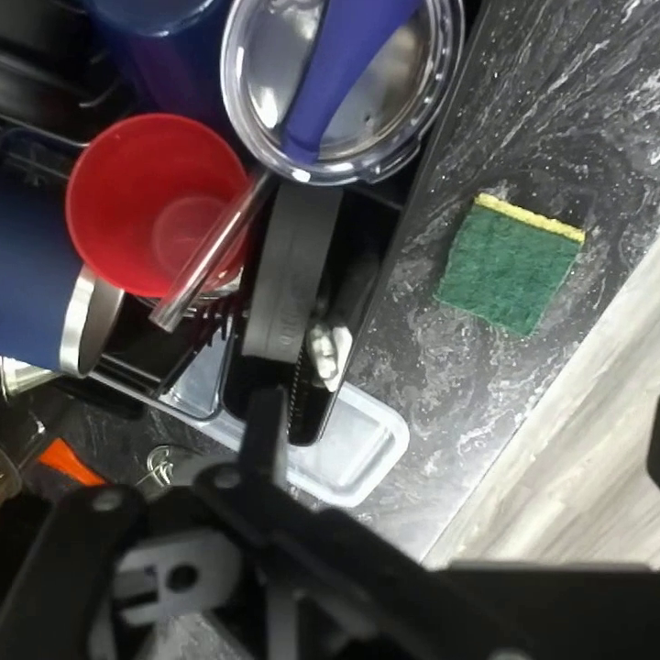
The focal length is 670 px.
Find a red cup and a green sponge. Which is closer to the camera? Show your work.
Red cup: pixel (159, 175), depth ≈ 33.2 cm
Green sponge: pixel (514, 250), depth ≈ 41.8 cm
Depths: 33.2 < 41.8
Closer: red cup
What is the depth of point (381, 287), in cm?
30.3
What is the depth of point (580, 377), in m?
1.573
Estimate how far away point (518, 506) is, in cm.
191.8
